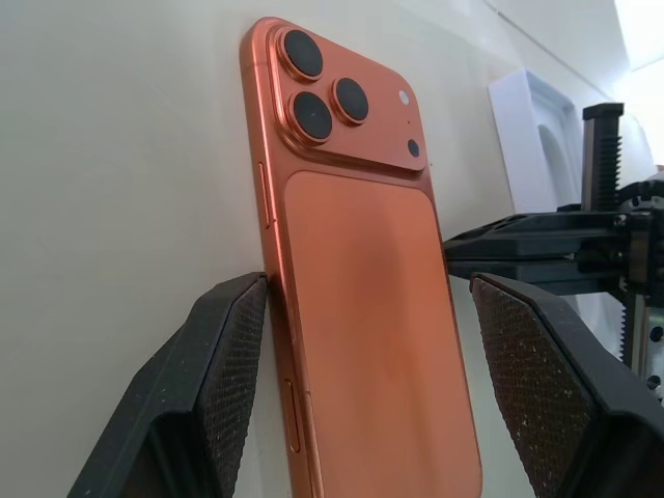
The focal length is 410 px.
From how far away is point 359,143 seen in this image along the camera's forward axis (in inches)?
5.10

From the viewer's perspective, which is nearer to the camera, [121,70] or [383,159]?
[121,70]

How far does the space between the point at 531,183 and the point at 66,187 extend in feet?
0.743

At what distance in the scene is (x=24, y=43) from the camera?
0.261 feet

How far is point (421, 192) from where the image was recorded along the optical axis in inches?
5.96

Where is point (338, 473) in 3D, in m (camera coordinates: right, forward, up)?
(0.001, 0.098, -0.053)

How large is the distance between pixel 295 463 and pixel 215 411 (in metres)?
0.044

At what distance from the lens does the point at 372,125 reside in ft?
0.441

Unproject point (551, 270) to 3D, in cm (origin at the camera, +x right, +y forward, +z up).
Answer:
(8.4, 15.7, -0.7)

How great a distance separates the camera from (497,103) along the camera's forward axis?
0.793 feet

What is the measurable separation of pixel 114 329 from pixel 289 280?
39 millimetres

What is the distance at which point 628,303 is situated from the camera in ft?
0.516

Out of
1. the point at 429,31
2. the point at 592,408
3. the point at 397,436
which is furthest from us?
the point at 429,31

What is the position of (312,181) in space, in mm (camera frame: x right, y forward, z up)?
(-6, 116, 20)

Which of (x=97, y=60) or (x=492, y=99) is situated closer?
(x=97, y=60)

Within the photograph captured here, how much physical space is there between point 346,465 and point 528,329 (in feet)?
0.184

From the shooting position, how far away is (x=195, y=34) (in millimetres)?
105

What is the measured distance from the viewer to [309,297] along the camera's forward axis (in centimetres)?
10.3

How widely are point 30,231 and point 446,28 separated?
21.9 cm

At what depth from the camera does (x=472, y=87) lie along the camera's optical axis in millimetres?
226

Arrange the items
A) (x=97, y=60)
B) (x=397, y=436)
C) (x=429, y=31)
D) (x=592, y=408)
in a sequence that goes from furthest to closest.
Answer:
(x=429, y=31), (x=397, y=436), (x=97, y=60), (x=592, y=408)

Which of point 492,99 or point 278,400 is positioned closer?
point 278,400

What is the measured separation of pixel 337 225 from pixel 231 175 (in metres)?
0.033
